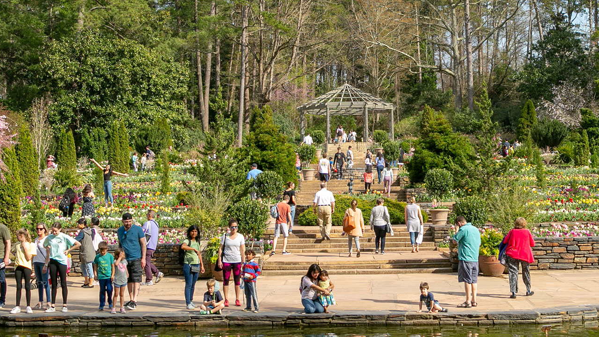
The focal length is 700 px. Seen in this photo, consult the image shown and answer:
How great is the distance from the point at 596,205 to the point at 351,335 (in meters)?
13.2

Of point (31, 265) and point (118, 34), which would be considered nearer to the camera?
point (31, 265)

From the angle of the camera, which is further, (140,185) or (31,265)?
(140,185)

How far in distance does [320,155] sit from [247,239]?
750 inches

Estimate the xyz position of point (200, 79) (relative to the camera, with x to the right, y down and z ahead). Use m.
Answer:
(-6.29, -5.67, 44.52)

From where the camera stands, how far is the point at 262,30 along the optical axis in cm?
4224

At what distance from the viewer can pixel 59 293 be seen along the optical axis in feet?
40.9

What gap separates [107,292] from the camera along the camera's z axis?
1073 centimetres

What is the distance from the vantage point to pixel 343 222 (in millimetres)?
15053

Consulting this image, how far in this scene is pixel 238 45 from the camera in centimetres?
4887

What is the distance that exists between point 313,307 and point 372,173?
55.0 ft

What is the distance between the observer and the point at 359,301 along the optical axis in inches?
418

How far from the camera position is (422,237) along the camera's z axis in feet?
53.9

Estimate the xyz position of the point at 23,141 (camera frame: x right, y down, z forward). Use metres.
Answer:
(-9.03, -0.90, 23.27)

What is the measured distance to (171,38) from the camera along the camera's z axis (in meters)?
41.4

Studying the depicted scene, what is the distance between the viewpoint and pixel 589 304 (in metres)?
9.86

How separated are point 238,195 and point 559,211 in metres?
9.02

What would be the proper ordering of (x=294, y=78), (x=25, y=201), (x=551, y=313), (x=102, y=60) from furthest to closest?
1. (x=294, y=78)
2. (x=102, y=60)
3. (x=25, y=201)
4. (x=551, y=313)

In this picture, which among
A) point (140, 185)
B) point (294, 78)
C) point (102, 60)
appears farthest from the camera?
point (294, 78)

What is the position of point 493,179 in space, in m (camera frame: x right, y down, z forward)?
(5.16, 0.30, 18.29)

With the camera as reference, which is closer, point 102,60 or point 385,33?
point 102,60

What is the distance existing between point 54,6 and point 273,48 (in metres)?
12.6

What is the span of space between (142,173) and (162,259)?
50.2ft
